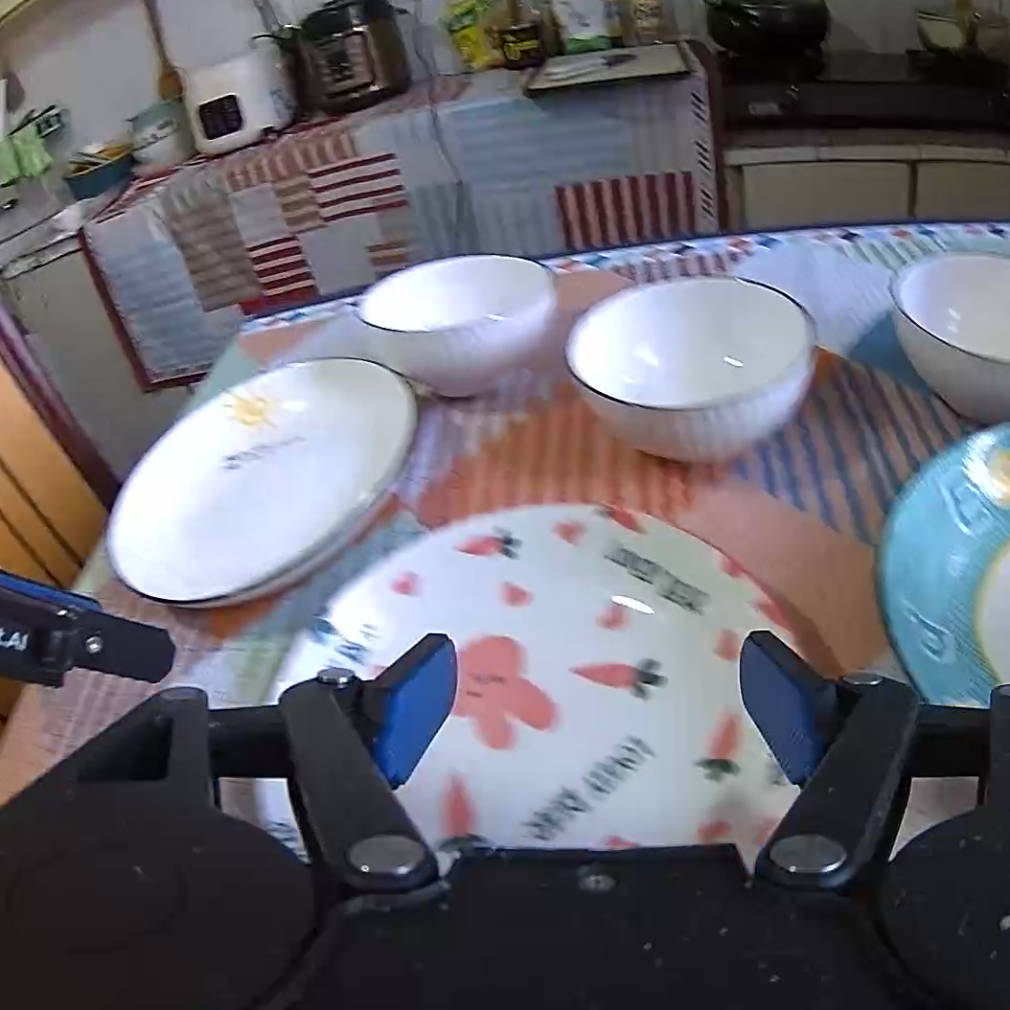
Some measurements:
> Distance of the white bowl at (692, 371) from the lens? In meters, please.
0.383 meters
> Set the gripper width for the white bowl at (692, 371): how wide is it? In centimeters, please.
11.3 centimeters
